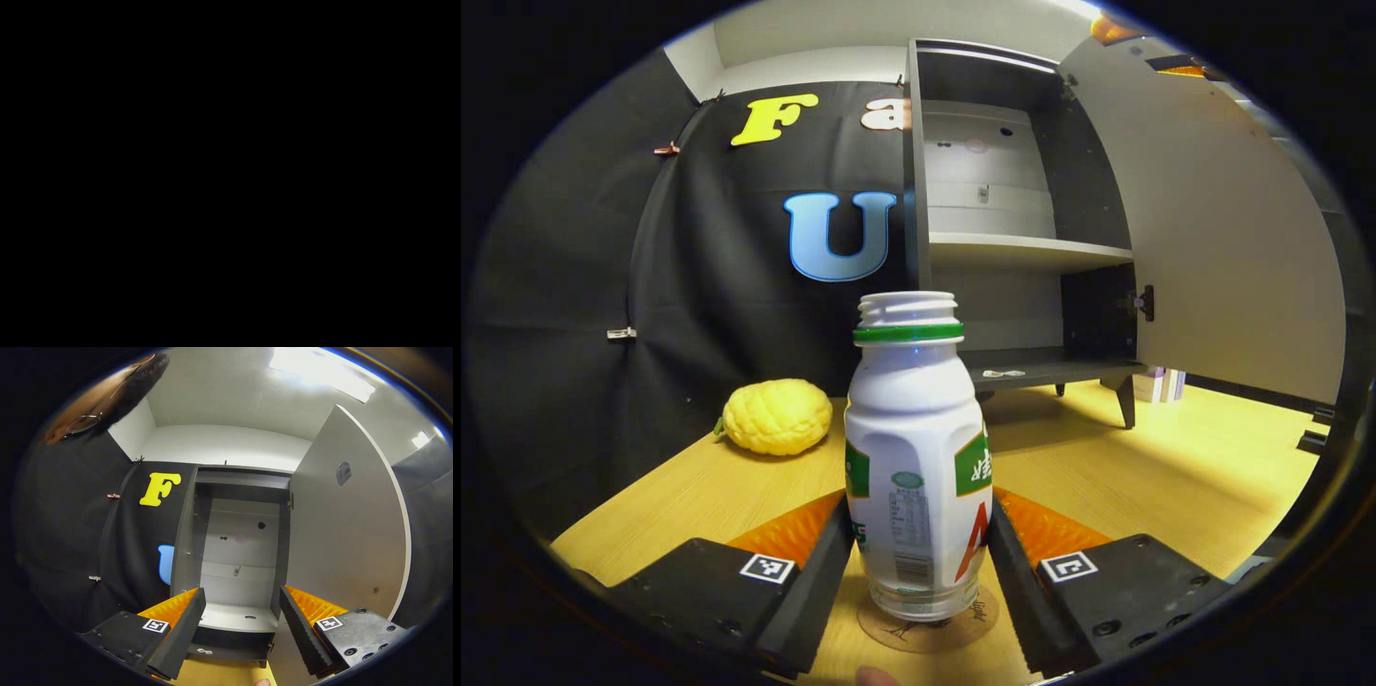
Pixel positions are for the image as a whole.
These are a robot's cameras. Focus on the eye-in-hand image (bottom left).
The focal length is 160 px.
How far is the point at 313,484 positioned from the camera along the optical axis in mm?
331

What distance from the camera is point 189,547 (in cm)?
52.5

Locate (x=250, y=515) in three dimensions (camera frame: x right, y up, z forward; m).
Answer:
(0.120, 0.007, 0.739)

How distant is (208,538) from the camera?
725mm

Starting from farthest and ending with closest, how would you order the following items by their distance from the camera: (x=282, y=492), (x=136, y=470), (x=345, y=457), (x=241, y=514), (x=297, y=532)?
1. (x=136, y=470)
2. (x=241, y=514)
3. (x=282, y=492)
4. (x=297, y=532)
5. (x=345, y=457)

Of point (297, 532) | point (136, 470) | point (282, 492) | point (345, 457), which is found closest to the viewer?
point (345, 457)

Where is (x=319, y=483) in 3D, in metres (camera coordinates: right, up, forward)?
(0.216, 0.090, 0.299)

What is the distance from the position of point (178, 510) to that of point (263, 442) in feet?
3.80

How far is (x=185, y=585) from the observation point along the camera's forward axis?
48.3 centimetres

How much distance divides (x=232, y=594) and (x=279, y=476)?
63.2cm

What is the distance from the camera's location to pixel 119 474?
91.8 cm

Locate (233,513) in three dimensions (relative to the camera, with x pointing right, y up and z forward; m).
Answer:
(0.034, 0.020, 0.750)

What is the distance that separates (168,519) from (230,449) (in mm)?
871

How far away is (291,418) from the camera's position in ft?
4.21

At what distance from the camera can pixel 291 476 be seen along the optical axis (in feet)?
1.62

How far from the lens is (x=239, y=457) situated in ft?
3.99

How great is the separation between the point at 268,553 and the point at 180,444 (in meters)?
1.30

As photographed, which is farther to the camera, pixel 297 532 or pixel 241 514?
pixel 241 514

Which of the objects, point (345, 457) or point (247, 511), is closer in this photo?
point (345, 457)

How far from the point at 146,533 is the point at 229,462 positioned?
2.852ft

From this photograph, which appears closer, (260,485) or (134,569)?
(260,485)

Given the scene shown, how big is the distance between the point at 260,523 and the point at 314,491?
1.367 feet

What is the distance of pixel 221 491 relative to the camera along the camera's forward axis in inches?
24.12
